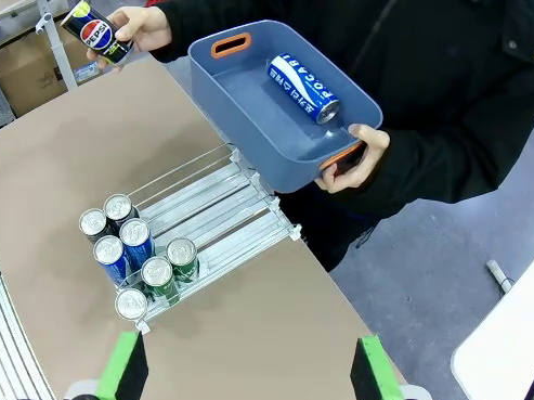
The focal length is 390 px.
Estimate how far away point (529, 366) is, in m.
0.72
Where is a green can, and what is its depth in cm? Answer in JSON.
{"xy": [158, 273], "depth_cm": 62.1}
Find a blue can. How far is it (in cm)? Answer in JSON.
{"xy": [288, 73], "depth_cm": 59.9}
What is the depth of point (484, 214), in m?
1.95
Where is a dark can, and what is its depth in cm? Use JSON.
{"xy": [83, 22], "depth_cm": 50.0}
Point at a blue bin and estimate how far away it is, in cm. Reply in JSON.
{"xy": [235, 65], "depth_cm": 64.0}
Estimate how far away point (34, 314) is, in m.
0.71
